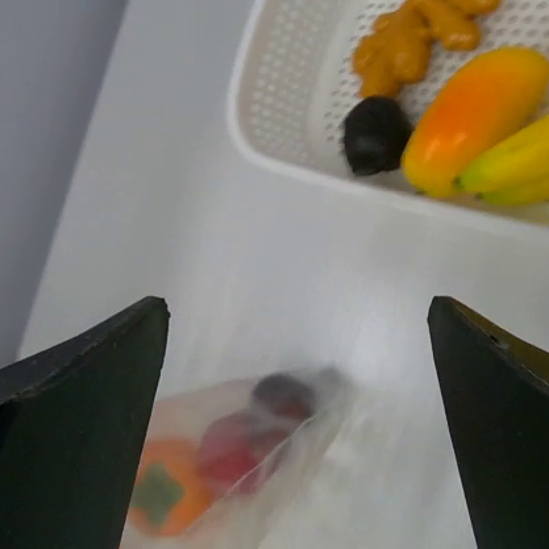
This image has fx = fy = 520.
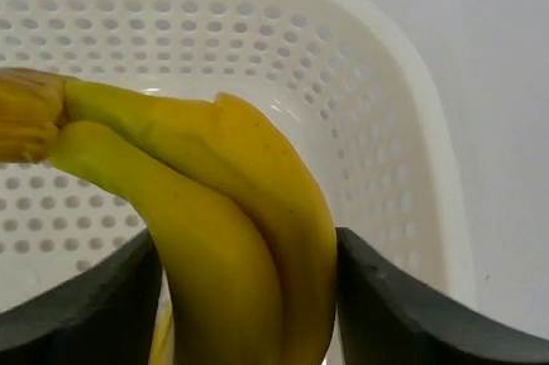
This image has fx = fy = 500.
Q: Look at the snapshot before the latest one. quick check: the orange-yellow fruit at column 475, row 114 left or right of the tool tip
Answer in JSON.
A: {"value": "right"}
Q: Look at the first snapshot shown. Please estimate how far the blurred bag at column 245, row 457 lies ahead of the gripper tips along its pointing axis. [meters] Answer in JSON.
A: {"value_m": 0.045}
